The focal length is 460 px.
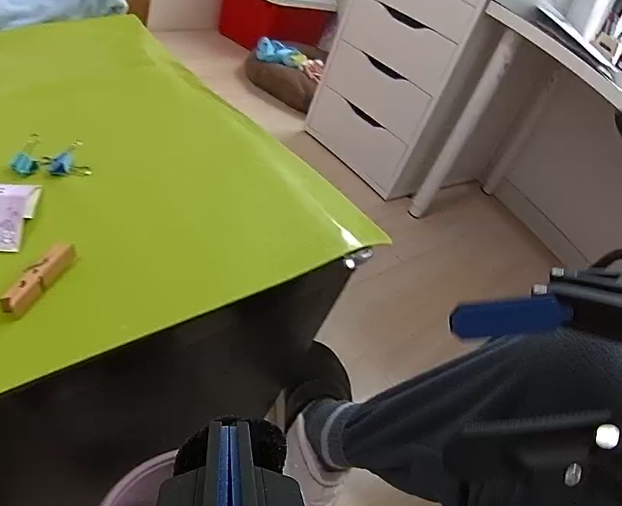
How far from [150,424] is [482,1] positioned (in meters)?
1.001

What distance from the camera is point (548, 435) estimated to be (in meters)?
0.109

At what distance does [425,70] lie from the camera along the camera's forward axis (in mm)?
1006

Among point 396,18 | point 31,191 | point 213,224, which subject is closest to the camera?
point 31,191

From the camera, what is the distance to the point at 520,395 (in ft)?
0.869

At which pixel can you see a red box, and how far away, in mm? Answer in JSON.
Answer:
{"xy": [268, 14], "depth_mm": 1615}

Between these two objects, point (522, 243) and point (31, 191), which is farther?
point (522, 243)

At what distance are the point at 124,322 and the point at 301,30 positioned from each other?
1.774 meters

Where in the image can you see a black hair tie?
(268, 446)

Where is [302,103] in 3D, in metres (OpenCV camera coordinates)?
(-0.015, -0.482, 1.421)

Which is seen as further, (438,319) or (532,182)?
(532,182)

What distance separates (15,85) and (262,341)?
1.260 ft

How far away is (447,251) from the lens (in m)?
1.162

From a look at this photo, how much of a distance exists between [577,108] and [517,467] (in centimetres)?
147.0

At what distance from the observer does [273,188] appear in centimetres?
39.2

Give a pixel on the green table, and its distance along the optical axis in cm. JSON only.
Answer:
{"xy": [187, 181], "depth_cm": 36.0}

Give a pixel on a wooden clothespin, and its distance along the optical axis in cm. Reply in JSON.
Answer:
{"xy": [38, 288], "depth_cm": 23.1}

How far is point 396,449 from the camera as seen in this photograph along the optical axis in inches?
14.57

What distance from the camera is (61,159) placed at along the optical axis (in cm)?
31.6

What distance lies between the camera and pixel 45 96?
1.310 feet

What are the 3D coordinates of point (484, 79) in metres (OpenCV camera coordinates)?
(0.409, -0.406, 0.950)

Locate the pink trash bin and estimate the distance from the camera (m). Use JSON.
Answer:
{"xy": [120, 496], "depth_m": 0.319}
